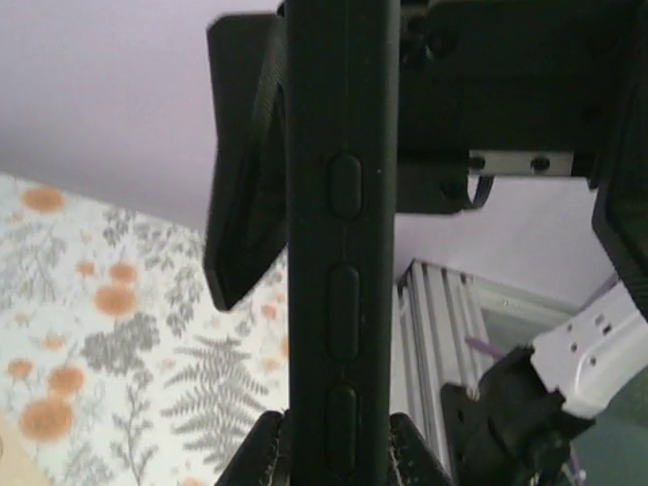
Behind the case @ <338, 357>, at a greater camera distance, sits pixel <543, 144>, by 10.3cm.
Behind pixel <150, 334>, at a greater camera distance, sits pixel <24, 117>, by 12.6cm.
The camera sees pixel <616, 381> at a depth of 44.0cm.
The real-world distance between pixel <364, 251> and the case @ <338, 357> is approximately 1.3cm.
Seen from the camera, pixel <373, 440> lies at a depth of 7.1cm.
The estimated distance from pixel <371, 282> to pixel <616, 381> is 44.2cm.
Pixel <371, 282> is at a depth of 6.7cm.
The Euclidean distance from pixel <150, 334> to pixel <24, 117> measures 33.4cm.
